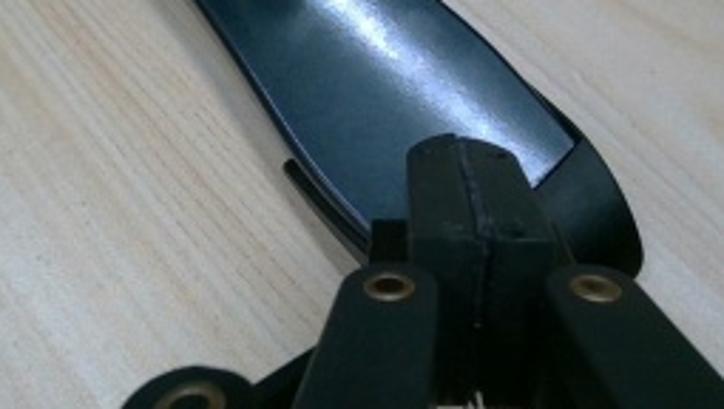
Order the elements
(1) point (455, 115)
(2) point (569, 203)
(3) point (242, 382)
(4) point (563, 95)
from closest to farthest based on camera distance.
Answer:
(3) point (242, 382) → (2) point (569, 203) → (1) point (455, 115) → (4) point (563, 95)

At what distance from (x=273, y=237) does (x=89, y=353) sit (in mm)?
41

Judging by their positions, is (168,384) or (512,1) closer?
(168,384)

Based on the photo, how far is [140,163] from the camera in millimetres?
138

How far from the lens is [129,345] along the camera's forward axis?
0.411 ft

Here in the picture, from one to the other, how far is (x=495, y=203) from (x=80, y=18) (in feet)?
0.397

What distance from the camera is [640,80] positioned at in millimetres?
138

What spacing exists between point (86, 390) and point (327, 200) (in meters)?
0.059

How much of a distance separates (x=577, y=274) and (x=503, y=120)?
4.8cm

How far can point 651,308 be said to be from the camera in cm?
6.5

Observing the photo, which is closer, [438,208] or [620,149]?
[438,208]

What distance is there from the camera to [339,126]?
122mm

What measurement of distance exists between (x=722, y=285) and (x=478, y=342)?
0.243 ft

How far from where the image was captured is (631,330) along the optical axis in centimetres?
6.2

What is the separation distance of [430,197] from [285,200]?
56mm

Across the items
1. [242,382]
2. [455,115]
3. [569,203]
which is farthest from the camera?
[455,115]

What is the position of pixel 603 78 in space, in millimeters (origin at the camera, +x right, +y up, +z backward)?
(56, 29, -138)

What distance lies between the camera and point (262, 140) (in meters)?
0.138

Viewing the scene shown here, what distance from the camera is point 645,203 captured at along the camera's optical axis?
0.420 feet

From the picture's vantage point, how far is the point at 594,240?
0.095 metres

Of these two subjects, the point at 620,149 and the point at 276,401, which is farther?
the point at 620,149

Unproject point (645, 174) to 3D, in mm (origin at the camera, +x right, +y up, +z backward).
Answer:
(62, 6, -130)

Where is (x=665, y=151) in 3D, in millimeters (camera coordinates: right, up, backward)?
(67, 12, -132)
